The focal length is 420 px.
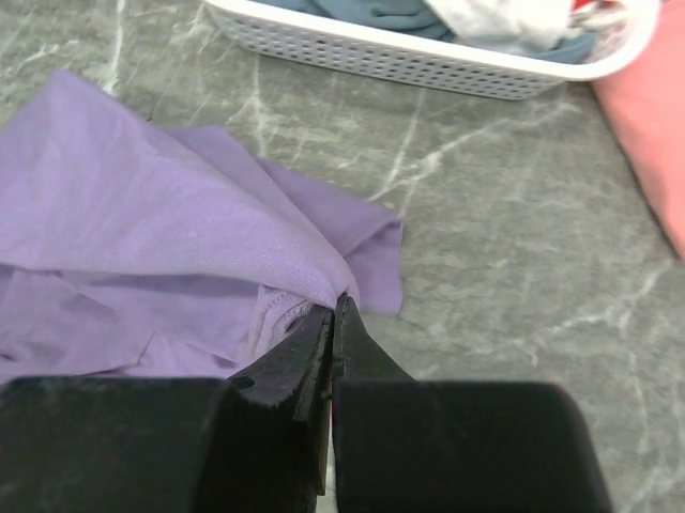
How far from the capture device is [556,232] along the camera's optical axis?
14.28 inches

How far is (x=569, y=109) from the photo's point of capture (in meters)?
0.378

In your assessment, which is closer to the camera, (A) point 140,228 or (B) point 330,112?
(A) point 140,228

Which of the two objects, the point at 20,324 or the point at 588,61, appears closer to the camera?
the point at 20,324

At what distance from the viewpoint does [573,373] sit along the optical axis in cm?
35.0

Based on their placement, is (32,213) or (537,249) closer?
(32,213)

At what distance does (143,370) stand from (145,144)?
15.1cm

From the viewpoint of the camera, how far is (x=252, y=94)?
340mm

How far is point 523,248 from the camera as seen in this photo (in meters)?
0.357

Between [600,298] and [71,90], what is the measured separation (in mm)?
433

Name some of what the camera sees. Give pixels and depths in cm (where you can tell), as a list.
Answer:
- hem (280,308)
- basket (428,64): 30.5 cm

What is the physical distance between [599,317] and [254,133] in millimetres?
330

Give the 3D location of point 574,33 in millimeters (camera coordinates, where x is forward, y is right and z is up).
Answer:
(330, 177, 175)

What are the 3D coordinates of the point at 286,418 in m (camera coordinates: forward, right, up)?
(0.045, -0.007, -0.018)

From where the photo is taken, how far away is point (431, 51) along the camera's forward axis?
27.0 centimetres

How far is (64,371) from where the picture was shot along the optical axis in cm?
28.7

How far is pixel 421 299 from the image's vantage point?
0.340 meters

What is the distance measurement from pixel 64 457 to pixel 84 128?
295 millimetres
